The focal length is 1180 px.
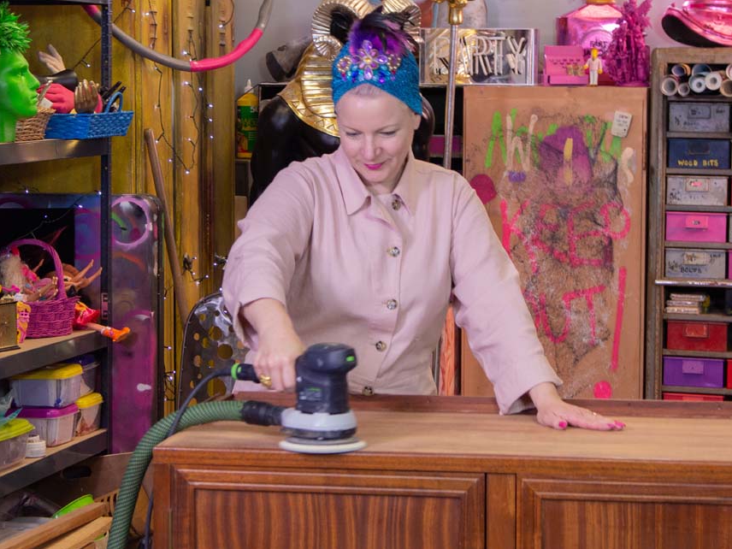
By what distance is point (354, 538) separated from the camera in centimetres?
154

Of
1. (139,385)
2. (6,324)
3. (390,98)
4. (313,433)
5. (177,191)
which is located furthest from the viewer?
(177,191)

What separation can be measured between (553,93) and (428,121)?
27.2 inches

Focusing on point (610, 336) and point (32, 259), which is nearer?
point (32, 259)

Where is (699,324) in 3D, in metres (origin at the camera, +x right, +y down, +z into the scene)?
(1.33, 0.20, 4.72)

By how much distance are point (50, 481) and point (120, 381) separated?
371 millimetres

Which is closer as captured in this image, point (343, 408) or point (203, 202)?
point (343, 408)

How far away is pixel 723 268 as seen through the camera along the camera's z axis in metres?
4.68

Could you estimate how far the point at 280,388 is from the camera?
164 centimetres

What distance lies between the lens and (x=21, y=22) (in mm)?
3650

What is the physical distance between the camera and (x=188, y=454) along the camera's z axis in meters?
1.57

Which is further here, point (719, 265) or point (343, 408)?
point (719, 265)

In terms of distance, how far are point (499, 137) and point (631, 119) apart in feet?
1.71

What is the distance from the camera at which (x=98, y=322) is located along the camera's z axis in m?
3.54

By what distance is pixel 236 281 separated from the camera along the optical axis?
1894mm

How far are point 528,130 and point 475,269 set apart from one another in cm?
270

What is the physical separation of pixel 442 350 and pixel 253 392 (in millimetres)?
1964

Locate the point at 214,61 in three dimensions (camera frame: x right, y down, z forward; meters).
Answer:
(-0.53, -0.75, 4.12)

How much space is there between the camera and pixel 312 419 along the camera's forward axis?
1.55 m

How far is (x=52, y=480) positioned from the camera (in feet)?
11.8

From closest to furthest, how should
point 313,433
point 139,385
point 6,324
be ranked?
point 313,433, point 6,324, point 139,385

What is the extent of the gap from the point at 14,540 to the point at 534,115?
109 inches

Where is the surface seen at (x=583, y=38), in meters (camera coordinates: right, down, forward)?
(0.91, -0.98, 4.92)
